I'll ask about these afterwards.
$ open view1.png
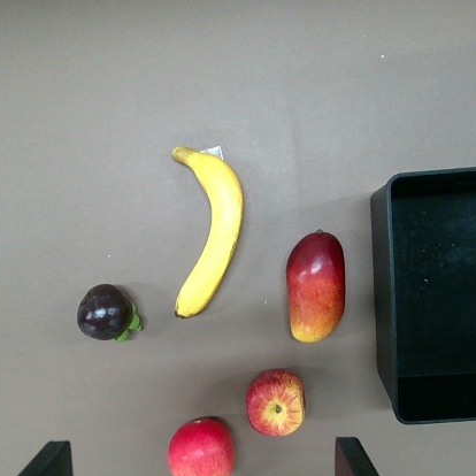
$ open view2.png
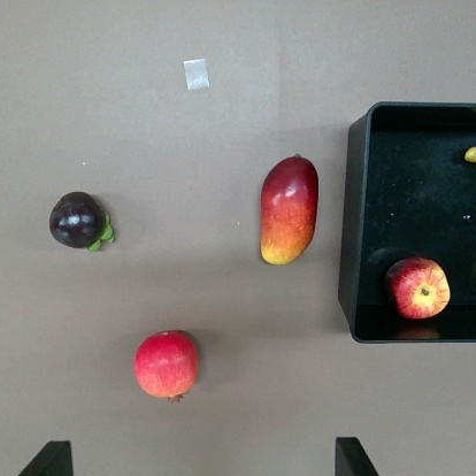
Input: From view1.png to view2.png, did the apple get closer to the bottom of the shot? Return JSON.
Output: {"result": "no"}
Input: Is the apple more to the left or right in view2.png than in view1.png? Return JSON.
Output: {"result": "right"}
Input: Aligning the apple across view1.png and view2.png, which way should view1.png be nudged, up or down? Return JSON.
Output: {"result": "up"}
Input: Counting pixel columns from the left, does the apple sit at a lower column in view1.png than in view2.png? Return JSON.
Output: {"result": "yes"}
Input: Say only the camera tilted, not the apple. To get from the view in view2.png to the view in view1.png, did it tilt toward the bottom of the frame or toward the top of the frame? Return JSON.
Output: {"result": "toward the top of the frame"}
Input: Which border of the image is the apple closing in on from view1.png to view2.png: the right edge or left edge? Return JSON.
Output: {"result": "right edge"}
